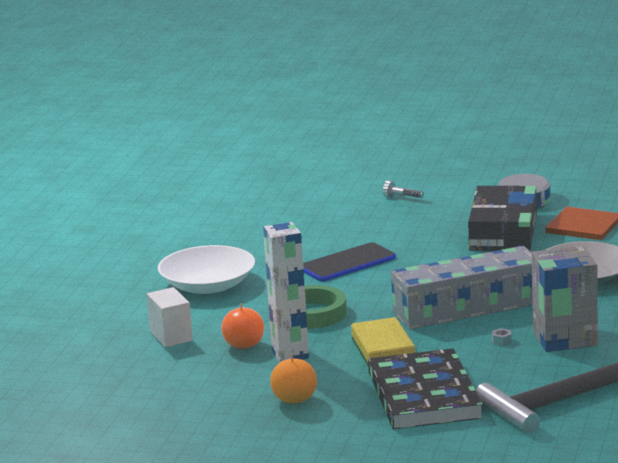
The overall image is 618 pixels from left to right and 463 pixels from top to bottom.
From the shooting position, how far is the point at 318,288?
3.13 m

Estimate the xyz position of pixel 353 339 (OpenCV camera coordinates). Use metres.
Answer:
(0.063, 0.152, 3.008)

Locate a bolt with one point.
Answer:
(393, 190)

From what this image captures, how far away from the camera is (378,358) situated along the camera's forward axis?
2.91 metres

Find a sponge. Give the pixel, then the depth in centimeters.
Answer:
(381,339), 295.6 centimeters

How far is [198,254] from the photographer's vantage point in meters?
3.28

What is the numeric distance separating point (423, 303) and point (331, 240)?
14.53 inches

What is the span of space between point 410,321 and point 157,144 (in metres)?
0.94

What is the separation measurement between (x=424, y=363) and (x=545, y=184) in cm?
65.6

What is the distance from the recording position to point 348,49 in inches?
169.34

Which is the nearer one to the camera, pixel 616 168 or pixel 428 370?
pixel 428 370

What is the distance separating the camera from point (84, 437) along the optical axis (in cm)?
278.5

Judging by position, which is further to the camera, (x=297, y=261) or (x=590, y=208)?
(x=590, y=208)

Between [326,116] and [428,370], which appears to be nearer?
[428,370]

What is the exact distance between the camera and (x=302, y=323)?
2.95 meters

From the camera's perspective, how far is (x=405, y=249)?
3313 millimetres

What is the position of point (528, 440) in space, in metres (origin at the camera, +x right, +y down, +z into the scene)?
(0.279, 0.266, 2.710)

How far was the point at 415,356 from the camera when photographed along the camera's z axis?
290.6cm

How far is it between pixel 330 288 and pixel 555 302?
1.222ft
